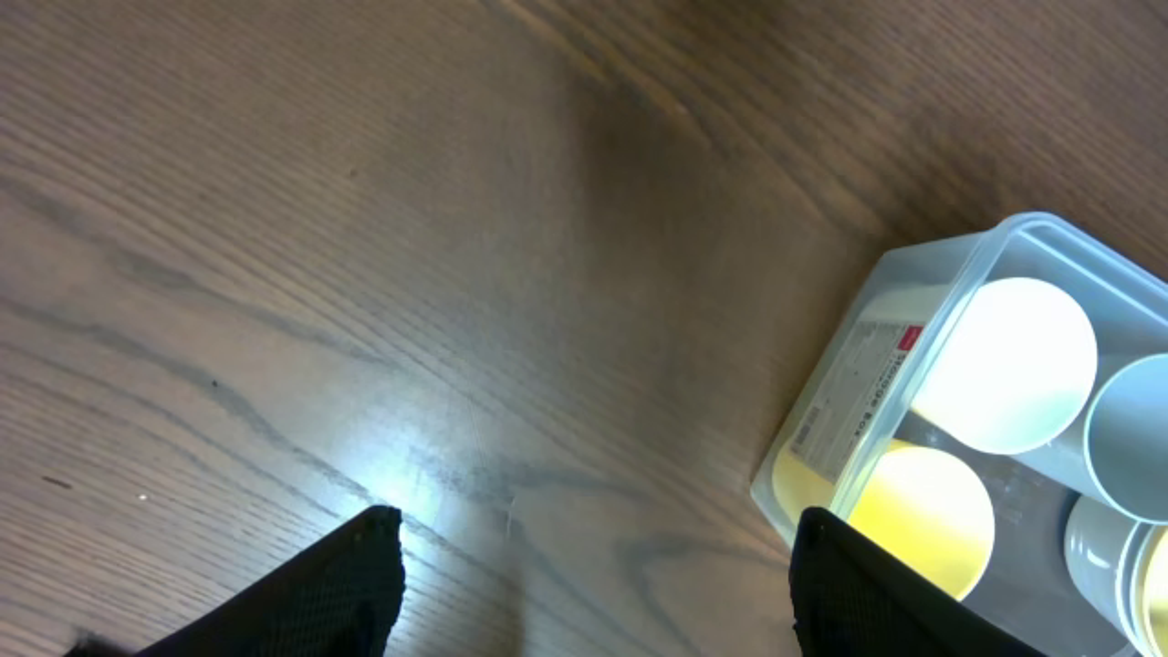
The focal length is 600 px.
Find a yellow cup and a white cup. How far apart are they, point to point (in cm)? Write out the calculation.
Yellow cup: at (922, 513), depth ≈ 25.5 cm
White cup: at (1004, 393), depth ≈ 25.0 cm
Offset in the image plane ≈ 6.2 cm
Depth offset = 25.5 - 25.0 = 0.5 cm
Distance = sqrt(offset in the image plane^2 + depth offset^2) = sqrt(6.2^2 + 0.5^2) = 6.2 cm
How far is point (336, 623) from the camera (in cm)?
7.4
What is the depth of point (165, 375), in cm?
29.5
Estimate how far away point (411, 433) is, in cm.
31.1
